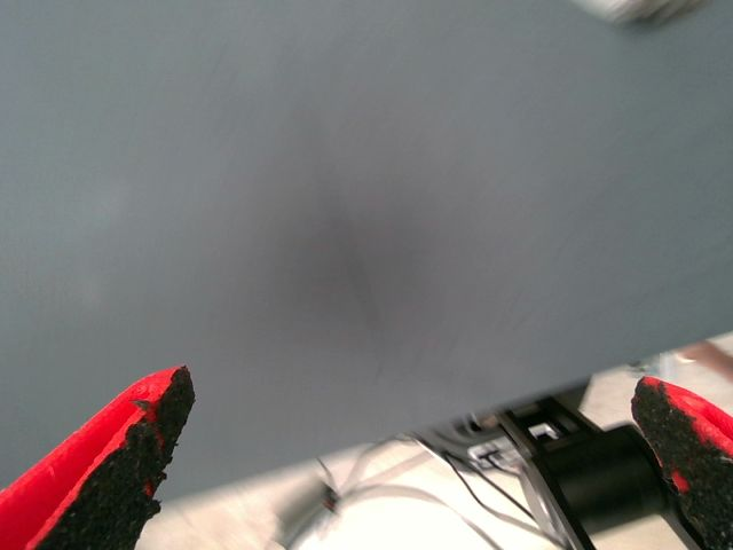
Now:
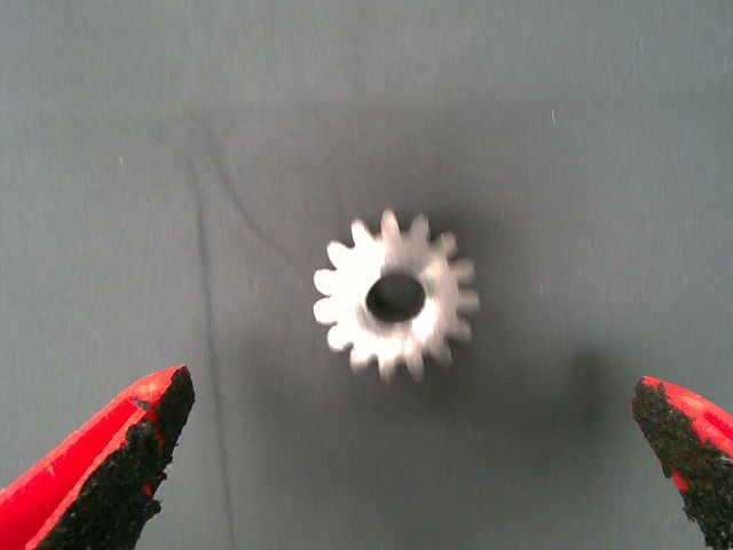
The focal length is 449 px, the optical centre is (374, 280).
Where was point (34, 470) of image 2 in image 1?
on the gripper
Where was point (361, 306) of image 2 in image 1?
out of view
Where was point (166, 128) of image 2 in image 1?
out of view
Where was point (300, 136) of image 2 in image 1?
out of view
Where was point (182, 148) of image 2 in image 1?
out of view
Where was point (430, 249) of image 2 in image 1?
out of view
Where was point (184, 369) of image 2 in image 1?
on the gripper
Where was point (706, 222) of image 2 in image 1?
out of view
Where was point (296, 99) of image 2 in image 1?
out of view
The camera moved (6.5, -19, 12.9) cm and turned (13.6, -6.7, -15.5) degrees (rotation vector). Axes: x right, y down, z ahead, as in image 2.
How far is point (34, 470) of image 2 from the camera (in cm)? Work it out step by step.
Same point in image 1: it moves with the camera, so can't triangulate
Estimated depth ≈ 6.6 cm
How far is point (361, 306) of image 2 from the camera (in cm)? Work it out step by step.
Same point in image 1: out of view, so can't triangulate
Estimated depth ≈ 11.5 cm
